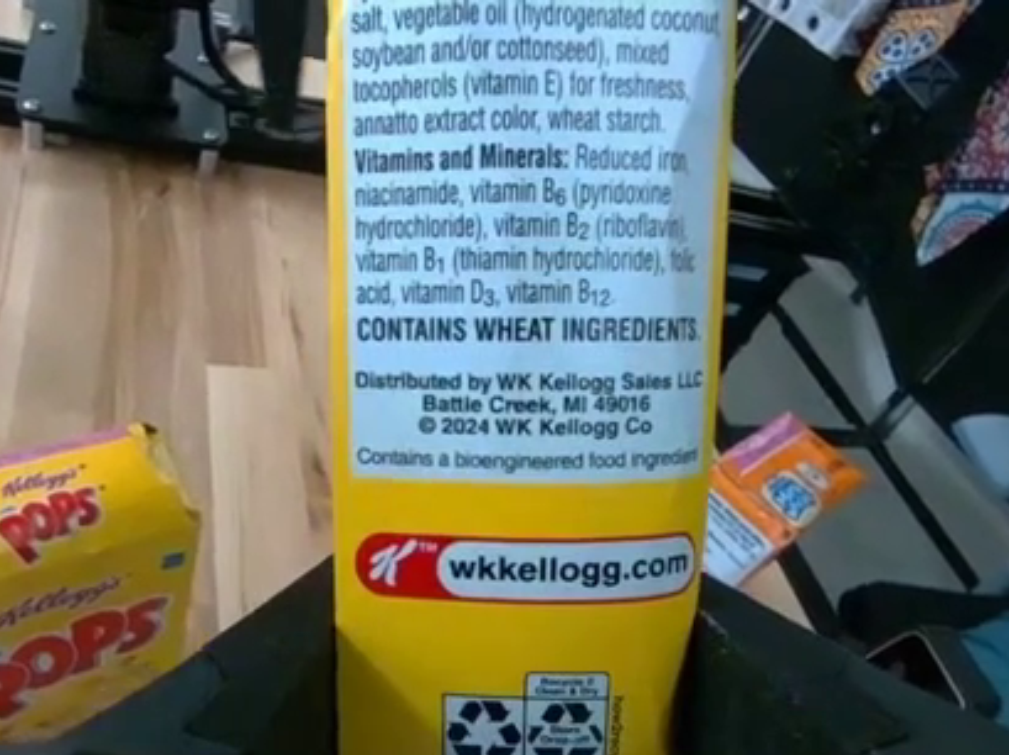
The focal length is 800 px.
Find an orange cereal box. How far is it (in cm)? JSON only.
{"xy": [785, 477], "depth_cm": 31.0}
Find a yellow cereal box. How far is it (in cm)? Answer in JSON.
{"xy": [40, 541], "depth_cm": 19.7}
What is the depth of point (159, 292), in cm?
45.1
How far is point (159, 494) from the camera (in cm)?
21.5
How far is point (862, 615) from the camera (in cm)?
83.0
